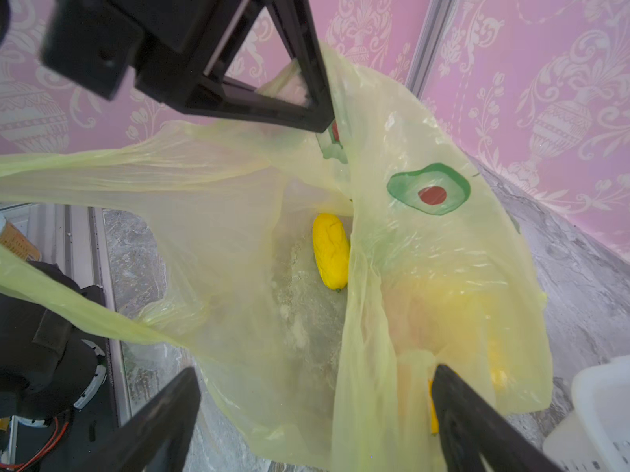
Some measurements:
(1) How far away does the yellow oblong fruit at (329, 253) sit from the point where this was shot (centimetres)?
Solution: ~34.2 cm.
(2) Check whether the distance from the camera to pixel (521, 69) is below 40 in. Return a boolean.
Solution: True
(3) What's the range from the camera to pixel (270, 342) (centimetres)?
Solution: ~31.0 cm.
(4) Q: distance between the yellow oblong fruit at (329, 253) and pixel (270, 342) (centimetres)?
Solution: ~12.2 cm.
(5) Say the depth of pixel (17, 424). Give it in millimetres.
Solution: ~238 mm.
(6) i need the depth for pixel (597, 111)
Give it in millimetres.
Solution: ~438 mm.
